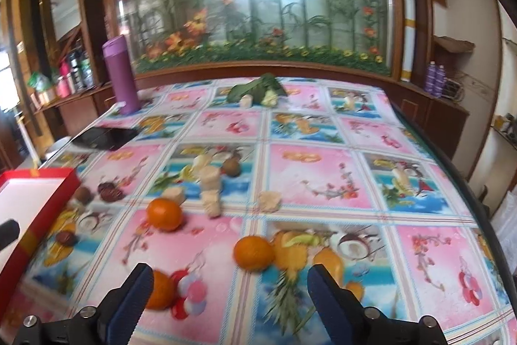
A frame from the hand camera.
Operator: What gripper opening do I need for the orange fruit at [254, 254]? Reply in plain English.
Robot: To grasp the orange fruit at [254, 254], the gripper must open about 3.2 cm.
